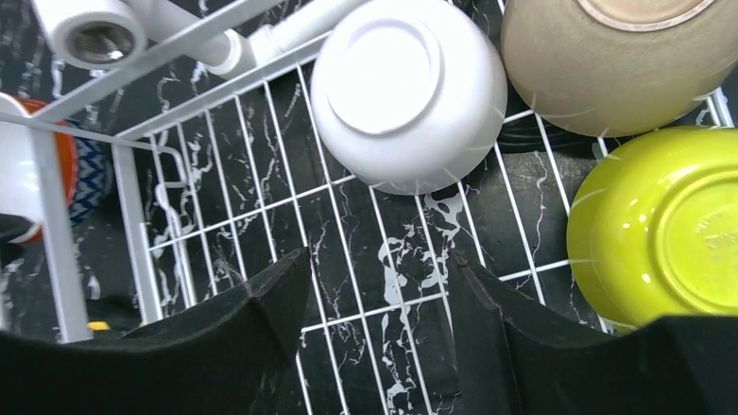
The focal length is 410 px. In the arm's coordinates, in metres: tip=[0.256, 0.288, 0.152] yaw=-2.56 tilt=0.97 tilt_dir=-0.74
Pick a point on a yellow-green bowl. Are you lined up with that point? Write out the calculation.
Yellow-green bowl: at (681, 228)
Spot straight below the gripper: (452, 246)
Error right in the image ≈ 0.110 m
Error up in the image ≈ 0.010 m
Image right, in the arm's axes = (cos(yaw), sin(yaw)) = (cos(-2.56), sin(-2.56)) = (-0.836, -0.549)
Image up, in the arm's axes = (-sin(yaw), cos(yaw)) = (0.549, -0.836)
Move = error right × image right + error up × image up = 0.110 × (-0.836, -0.549) + 0.010 × (0.549, -0.836) = (-0.086, -0.069) m
Target = tip + move = (0.256, 0.288) + (-0.086, -0.069) = (0.170, 0.219) m
Length of the move = √((-0.086)² + (-0.069)²) = 0.110 m
Lined up (within 0.02 m)? 0.110 ≥ 0.02, so no
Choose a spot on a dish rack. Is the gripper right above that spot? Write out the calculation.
Dish rack: at (256, 3)
Spot straight below the gripper: (452, 246)
Error right in the image ≈ -0.079 m
Error up in the image ≈ 0.130 m
Image right, in the arm's axes = (cos(yaw), sin(yaw)) = (cos(-2.56), sin(-2.56)) = (-0.836, -0.549)
Image up, in the arm's axes = (-sin(yaw), cos(yaw)) = (0.549, -0.836)
Move = error right × image right + error up × image up = -0.079 × (-0.836, -0.549) + 0.130 × (0.549, -0.836) = (0.137, -0.065) m
Target = tip + move = (0.256, 0.288) + (0.137, -0.065) = (0.393, 0.223) m
Length of the move = √(0.137² + (-0.065)²) = 0.152 m
Lined up (within 0.02 m)? 0.152 ≥ 0.02, so no
